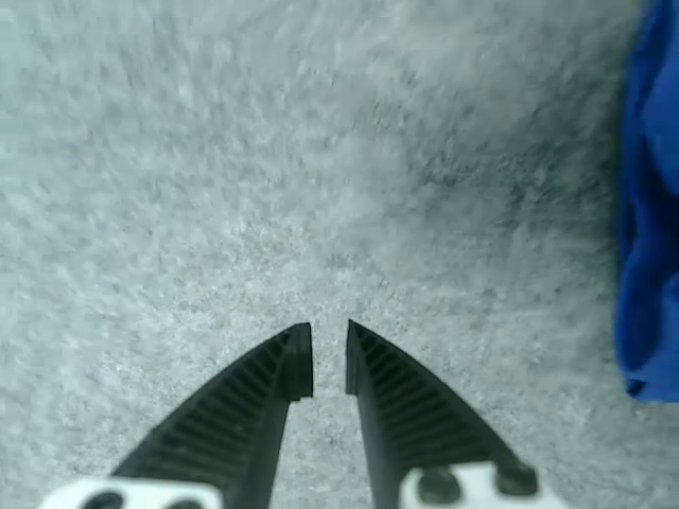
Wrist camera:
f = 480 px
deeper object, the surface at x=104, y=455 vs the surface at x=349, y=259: the surface at x=104, y=455
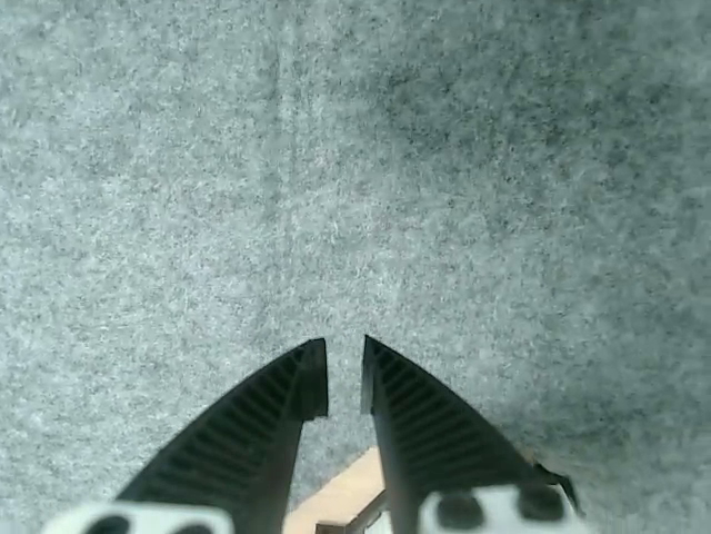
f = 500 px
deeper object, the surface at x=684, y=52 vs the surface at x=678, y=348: the surface at x=678, y=348
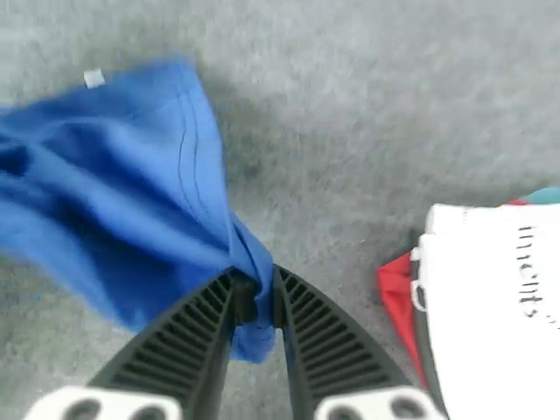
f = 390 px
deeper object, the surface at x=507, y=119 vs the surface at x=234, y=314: the surface at x=507, y=119
